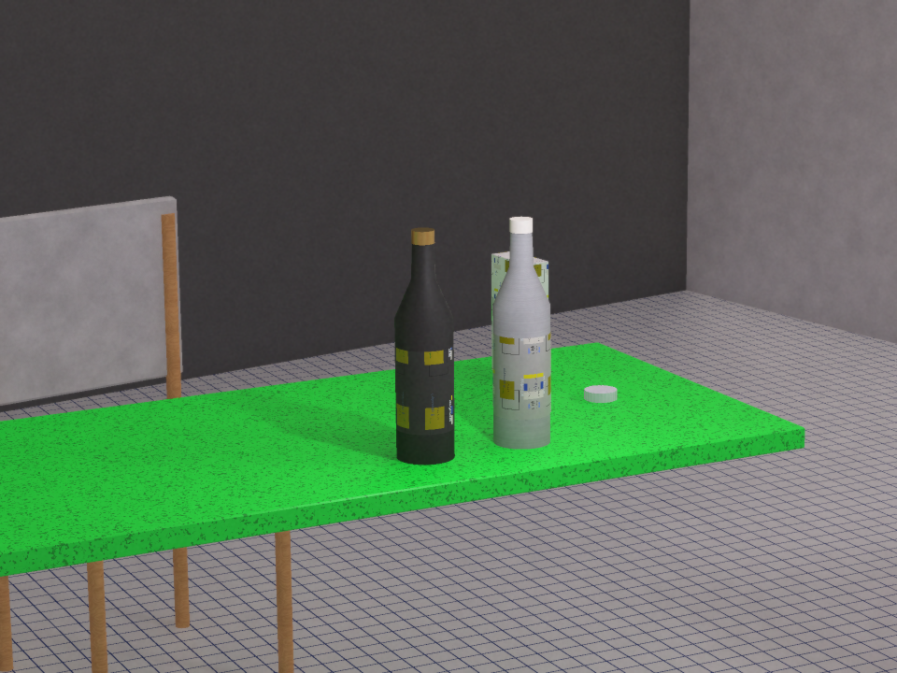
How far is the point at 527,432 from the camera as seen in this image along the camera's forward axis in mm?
3239

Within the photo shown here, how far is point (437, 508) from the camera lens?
18.240ft

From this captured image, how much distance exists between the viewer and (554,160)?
7.329m

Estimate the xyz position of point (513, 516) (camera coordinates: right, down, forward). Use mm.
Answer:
(145, 401, 5494)

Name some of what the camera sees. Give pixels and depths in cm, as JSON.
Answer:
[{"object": "cap", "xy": [600, 393], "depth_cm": 346.6}]

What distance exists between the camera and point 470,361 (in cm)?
371.0

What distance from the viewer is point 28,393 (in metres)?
4.535

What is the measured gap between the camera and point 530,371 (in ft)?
10.568

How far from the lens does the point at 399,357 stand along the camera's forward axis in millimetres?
3162

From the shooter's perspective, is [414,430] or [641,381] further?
[641,381]

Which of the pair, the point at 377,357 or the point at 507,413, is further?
the point at 377,357

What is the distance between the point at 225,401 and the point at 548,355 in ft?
1.709

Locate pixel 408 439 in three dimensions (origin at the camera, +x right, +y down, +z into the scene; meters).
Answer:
(-0.051, 0.133, 3.177)

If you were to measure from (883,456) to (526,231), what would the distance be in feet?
9.552

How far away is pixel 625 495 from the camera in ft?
18.488

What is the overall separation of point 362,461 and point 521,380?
0.767 feet

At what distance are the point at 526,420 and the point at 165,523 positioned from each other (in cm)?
53.8
